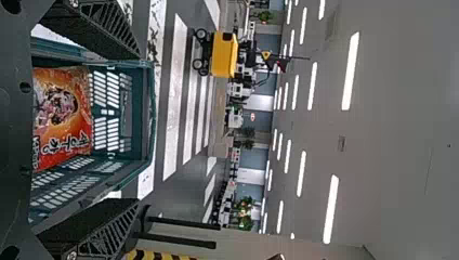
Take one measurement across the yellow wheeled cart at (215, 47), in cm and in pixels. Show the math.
Real span ≈ 75.1 cm
Edges: (214, 76), (216, 31)
Span in pixels = √((216 - 214)² + (76 - 31)²) = 45 px
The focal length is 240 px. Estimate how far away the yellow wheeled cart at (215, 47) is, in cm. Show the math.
Distance = focal length · real span / span in pixels = 240 · 75.1 / 45 = 400.5 cm
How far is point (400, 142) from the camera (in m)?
2.47
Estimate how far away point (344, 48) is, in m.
4.34
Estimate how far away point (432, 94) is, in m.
2.10
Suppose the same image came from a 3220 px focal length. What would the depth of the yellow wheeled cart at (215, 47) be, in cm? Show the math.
Distance = focal length · real span / span in pixels = 3220 · 75.1 / 45 = 5373.8 cm
